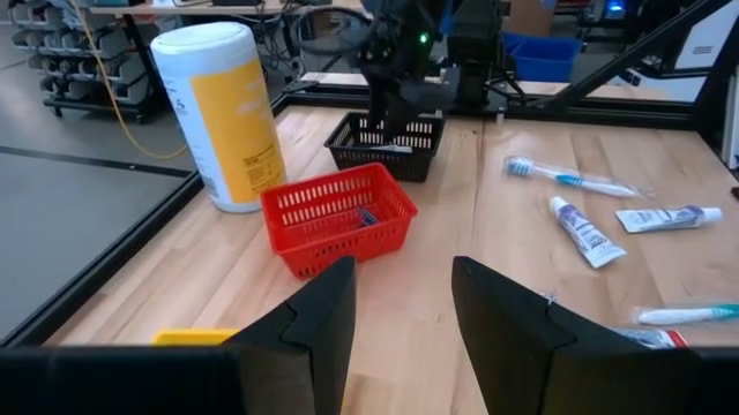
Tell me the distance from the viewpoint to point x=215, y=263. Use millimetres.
I'd say 429 millimetres.
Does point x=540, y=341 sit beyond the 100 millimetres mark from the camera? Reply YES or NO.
NO
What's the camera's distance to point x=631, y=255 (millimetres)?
I'd estimate 402 millimetres.
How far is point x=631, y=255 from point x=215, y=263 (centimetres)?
Estimated: 46.3 centimetres.
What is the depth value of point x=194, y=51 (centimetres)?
The camera is 37.3 centimetres from point x=194, y=51.
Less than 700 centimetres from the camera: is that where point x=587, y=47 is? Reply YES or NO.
YES
